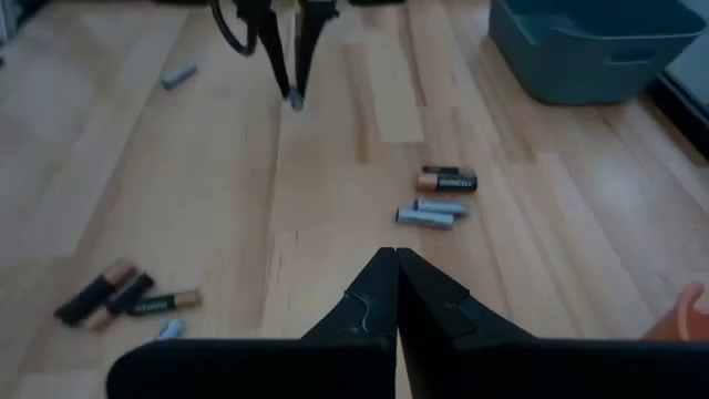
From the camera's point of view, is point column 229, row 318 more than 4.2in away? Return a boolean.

True

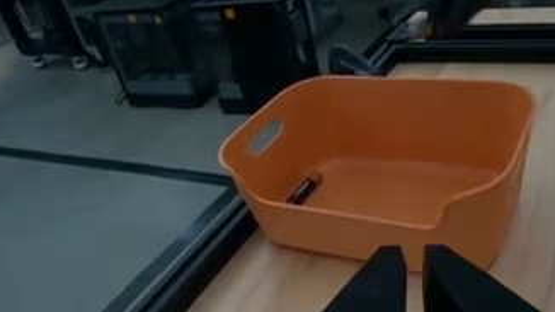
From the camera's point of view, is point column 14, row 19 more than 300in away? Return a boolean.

False

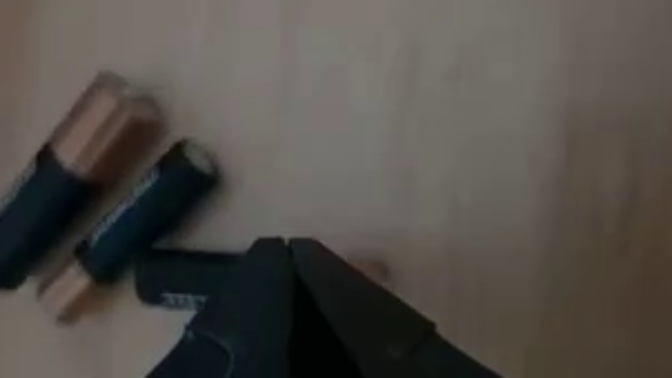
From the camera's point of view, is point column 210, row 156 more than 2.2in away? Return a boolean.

True

